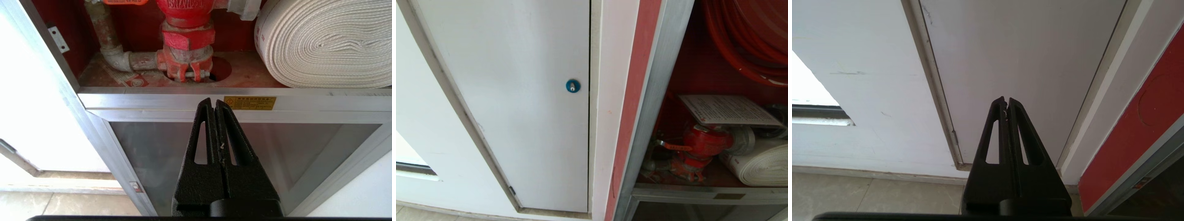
If you measured straight from the white hose seen at 327,43 to the point at 259,126 with a ruler, what would you get, in inches? Number only.
7
What distance is the point at 165,11 from the camera at, in inches? Number only.
12
Range to the white hose seen at 327,43, in inches? Number only.
12
From this vantage point, how far off is the point at 33,179, in inches? Number only.
44
Is the point at 325,88 more remote from the camera than the point at 381,24? True or false?
True.
how far behind the point at 253,14, depth-wise, is the point at 259,126, in inches? Number only.
4
